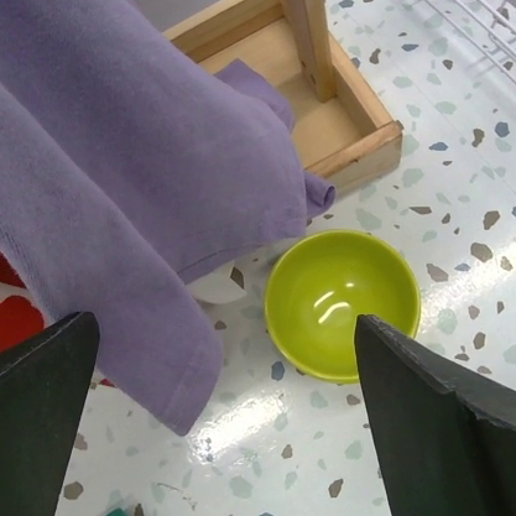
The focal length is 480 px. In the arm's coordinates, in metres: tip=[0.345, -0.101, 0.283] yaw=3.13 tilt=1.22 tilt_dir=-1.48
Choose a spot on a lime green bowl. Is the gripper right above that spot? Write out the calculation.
Lime green bowl: at (338, 276)
Spot straight below the gripper: (323, 390)
Error right in the picture: about 0.020 m
Error up in the picture: about 0.085 m
Picture right, in the arm's axes = (cos(yaw), sin(yaw)) = (cos(3.13), sin(3.13)) = (-1.000, 0.012)
Picture up, in the arm's axes = (-sin(yaw), cos(yaw)) = (-0.012, -1.000)
Move = error right * picture right + error up * picture up = 0.020 * (-1.000, 0.012) + 0.085 * (-0.012, -1.000) = (-0.021, -0.085) m
New position = tip + move = (0.345, -0.101) + (-0.021, -0.085) = (0.324, -0.186) m
Length of the move = sqrt((-0.021)^2 + (-0.085)^2) = 0.088 m
Lined up (within 0.02 m)? 0.088 >= 0.02, so no
